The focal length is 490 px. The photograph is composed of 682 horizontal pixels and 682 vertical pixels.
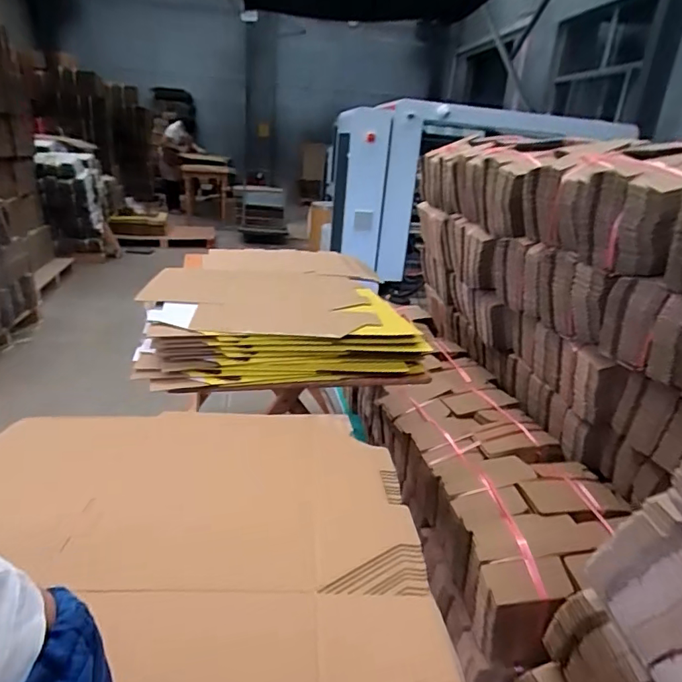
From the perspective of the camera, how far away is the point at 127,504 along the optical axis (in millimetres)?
584

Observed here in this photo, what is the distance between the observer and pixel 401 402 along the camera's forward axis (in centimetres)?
165.7

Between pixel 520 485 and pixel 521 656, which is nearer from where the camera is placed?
pixel 521 656

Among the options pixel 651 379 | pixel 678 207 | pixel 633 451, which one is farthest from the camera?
pixel 633 451

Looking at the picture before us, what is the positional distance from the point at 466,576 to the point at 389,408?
63.5 centimetres

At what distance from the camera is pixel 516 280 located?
58.86 inches

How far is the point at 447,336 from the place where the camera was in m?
2.40

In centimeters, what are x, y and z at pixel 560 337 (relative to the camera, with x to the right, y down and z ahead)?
(61.5, -1.0, 137.0)

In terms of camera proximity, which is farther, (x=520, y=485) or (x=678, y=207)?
(x=520, y=485)

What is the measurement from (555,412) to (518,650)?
2.162 feet

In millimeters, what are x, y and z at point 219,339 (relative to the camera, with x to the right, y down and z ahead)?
(-252, -3, 1014)

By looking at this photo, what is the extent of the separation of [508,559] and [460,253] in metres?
1.22

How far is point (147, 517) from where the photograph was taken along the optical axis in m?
0.57

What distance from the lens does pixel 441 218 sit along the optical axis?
2084mm

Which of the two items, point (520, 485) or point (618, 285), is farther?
point (520, 485)

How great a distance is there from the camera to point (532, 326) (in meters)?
1.49

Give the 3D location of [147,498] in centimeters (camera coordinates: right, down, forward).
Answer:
(-23.6, 19.3, 59.9)

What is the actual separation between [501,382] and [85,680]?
1.69 metres

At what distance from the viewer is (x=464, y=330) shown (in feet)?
7.10

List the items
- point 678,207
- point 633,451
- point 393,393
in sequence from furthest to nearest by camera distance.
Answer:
point 393,393 → point 633,451 → point 678,207

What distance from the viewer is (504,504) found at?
3.935 ft

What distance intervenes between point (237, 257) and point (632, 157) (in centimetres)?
152.7

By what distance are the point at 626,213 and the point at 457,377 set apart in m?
0.90
